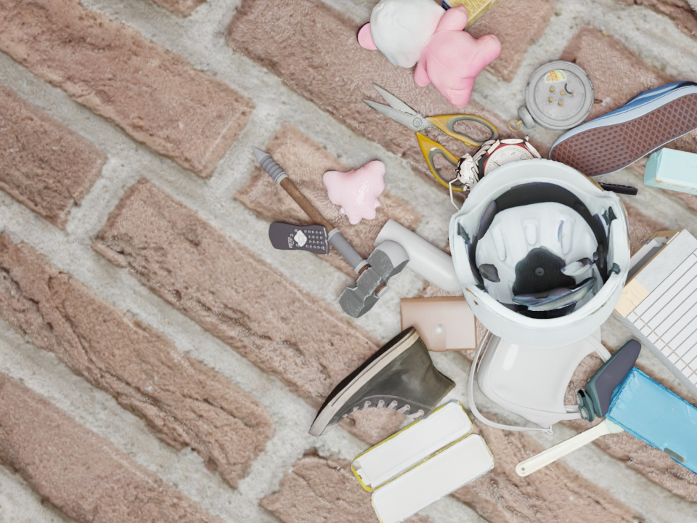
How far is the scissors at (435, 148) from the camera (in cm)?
105.2
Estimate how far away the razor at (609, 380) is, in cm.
100.2
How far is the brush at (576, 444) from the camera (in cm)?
105.4
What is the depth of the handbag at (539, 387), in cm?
103.5
